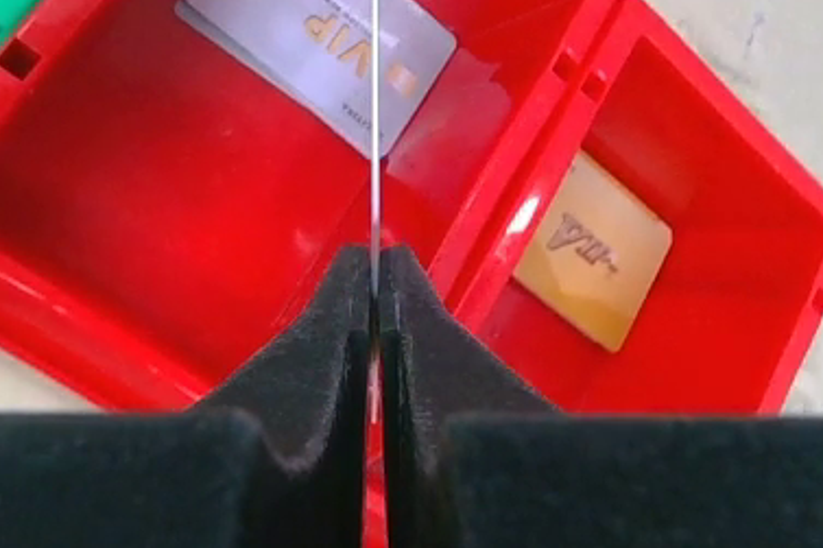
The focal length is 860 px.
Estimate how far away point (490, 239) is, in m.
0.229
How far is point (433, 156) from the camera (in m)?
0.269
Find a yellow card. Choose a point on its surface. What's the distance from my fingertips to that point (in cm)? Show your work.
Where the fingertips would meet: pixel (374, 262), depth: about 15.0 cm
Yellow card: pixel (597, 252), depth: about 32.6 cm
Forward = object depth - fingertip depth = 32.6 - 15.0 = 17.6 cm
Right of the fingertips: about 8.3 cm
Down from the fingertips: about 1.5 cm
Total distance = sqrt(forward^2 + right^2 + down^2) = sqrt(17.6^2 + 8.3^2 + 1.5^2) = 19.5 cm
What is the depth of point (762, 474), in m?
0.033
